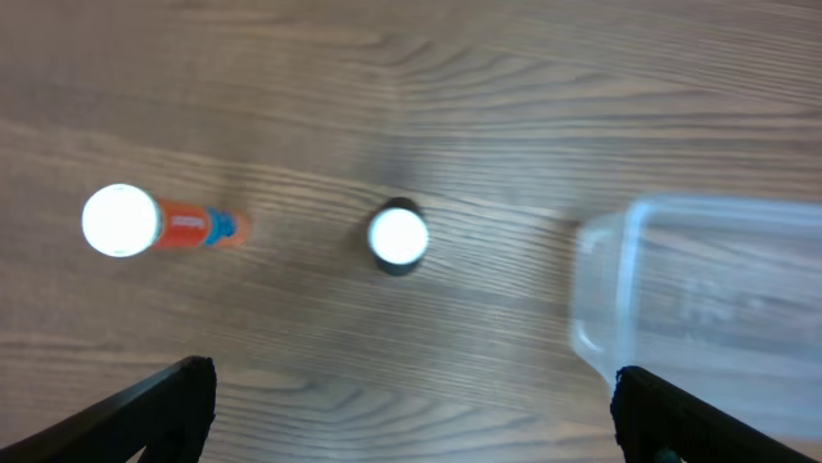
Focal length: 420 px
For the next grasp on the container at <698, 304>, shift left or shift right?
right
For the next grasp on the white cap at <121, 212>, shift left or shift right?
left
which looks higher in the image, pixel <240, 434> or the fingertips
the fingertips
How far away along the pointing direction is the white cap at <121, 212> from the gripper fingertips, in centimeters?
around 10.6 centimeters
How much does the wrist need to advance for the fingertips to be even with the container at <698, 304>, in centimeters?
around 20.4 centimeters
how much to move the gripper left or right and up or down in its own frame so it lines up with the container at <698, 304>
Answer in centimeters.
23.0 centimeters to the right / 12.6 centimeters down
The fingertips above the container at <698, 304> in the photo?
no
